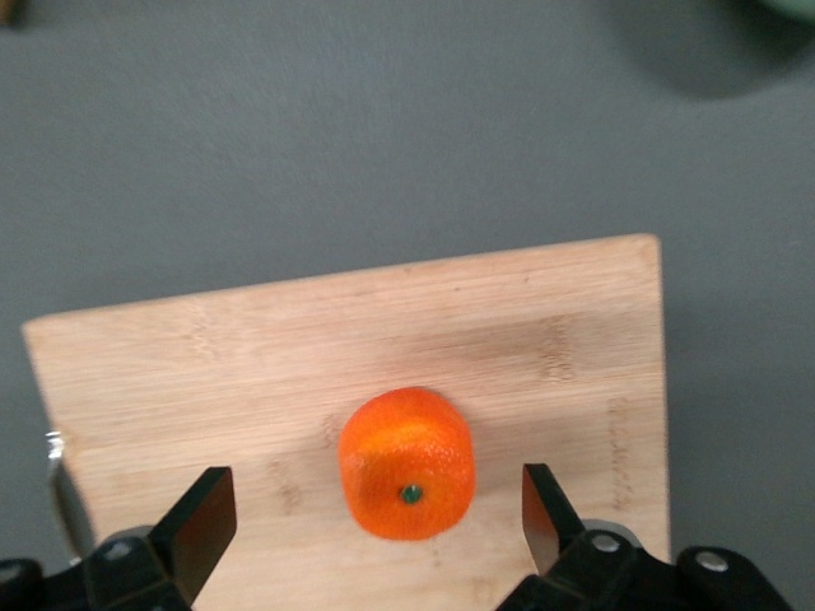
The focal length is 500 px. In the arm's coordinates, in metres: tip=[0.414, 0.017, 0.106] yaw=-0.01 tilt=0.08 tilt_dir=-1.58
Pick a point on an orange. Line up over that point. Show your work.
Orange: at (405, 444)
Going straight down, the gripper lands at: (388, 428)
Offset right in the picture ≈ 0.007 m
Offset up in the picture ≈ -0.005 m
Picture right, in the arm's axes = (cos(yaw), sin(yaw)) = (cos(-0.01), sin(-0.01)) = (1.000, -0.010)
Picture up, in the arm's axes = (-sin(yaw), cos(yaw)) = (0.010, 1.000)
Move = offset right × picture right + offset up × picture up = 0.007 × (1.000, -0.010) + (-0.005) × (0.010, 1.000) = (0.007, -0.005) m
Goal = tip + move = (0.414, 0.017) + (0.007, -0.005) = (0.421, 0.012) m
Length of the move = √(0.007² + (-0.005)²) = 0.009 m
Lined up before moving (within 0.02 m)? 0.009 < 0.02, so yes
